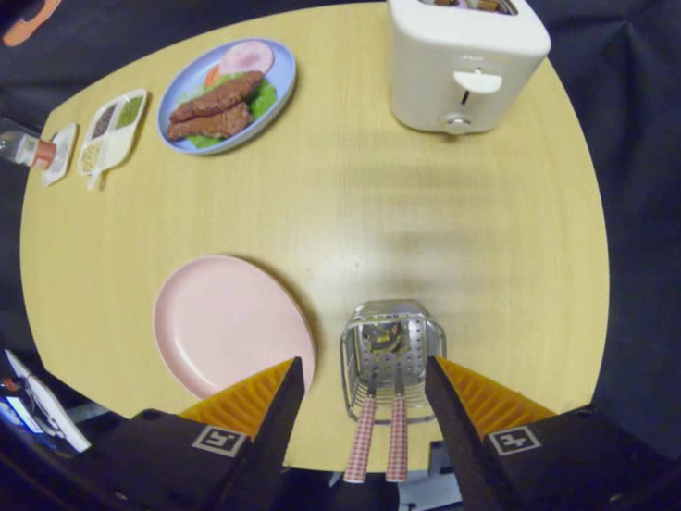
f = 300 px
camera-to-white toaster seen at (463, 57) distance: 155 millimeters
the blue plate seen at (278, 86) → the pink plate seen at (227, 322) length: 335 millimeters
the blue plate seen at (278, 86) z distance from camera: 317 millimeters
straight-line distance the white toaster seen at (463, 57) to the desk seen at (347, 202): 200 millimeters
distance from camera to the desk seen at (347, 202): 311 millimeters
